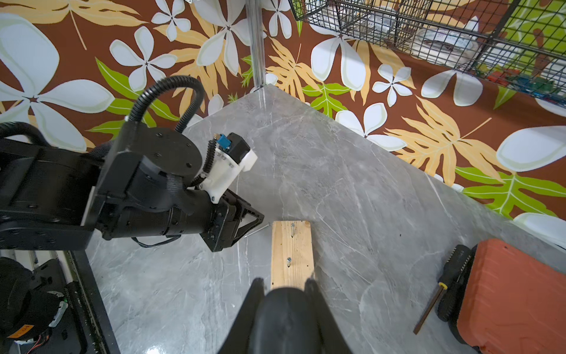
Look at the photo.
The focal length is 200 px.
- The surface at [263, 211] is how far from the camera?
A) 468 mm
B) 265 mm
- A
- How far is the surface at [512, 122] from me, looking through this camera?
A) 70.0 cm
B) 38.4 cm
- B
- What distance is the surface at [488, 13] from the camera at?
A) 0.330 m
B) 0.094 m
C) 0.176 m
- A
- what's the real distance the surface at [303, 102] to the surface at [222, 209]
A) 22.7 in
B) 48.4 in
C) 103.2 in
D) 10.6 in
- A
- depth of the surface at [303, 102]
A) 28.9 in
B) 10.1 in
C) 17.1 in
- A
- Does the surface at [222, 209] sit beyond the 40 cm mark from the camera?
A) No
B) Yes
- A
